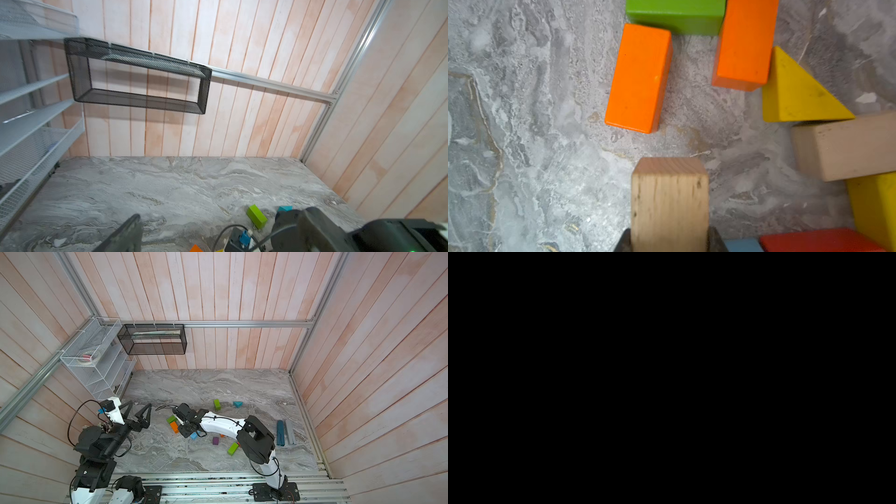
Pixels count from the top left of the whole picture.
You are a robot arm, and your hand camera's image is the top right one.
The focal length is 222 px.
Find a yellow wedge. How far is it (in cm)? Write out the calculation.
Pixel: (796, 95)
Edge pixels: (778, 122), (816, 80)
Size in pixels = √((816 - 778)² + (122 - 80)²) = 57 px
True size ≈ 3.0 cm
Distance from the camera = focal length × true size / size in pixels = 222 × 3.0 / 57 = 11.7 cm
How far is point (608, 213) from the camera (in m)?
0.157
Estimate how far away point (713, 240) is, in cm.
8.3
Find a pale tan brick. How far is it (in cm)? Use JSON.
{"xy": [863, 143], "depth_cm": 12.1}
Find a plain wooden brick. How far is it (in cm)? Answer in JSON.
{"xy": [669, 194], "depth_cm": 8.0}
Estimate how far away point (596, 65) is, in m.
0.164
